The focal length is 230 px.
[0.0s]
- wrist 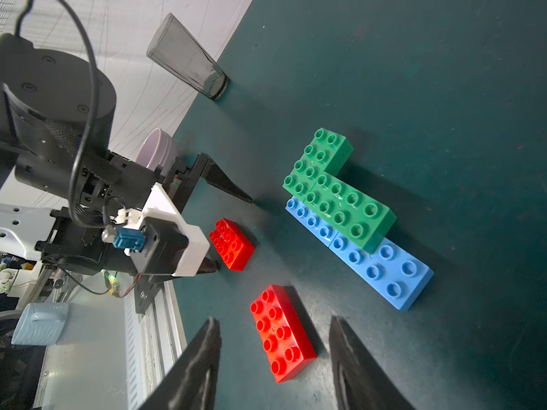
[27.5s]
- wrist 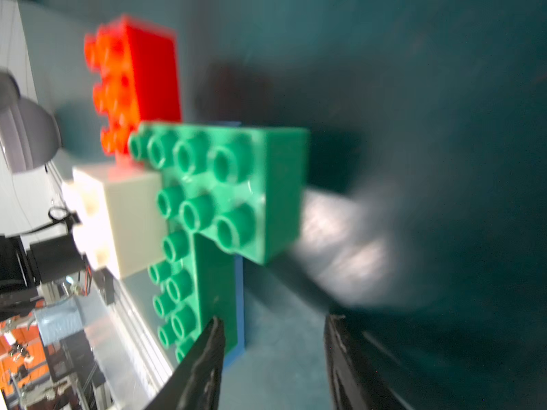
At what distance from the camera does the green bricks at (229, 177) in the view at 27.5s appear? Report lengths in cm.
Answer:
around 6.2cm
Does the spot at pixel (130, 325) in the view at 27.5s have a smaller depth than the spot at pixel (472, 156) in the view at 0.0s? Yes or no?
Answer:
no
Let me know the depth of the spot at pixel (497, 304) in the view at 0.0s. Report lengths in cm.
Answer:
around 13.9cm
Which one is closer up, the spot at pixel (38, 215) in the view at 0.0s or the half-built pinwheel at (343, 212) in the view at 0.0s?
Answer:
the half-built pinwheel at (343, 212) in the view at 0.0s
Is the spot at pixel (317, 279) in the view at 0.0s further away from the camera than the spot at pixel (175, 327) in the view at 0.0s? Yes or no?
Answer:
no
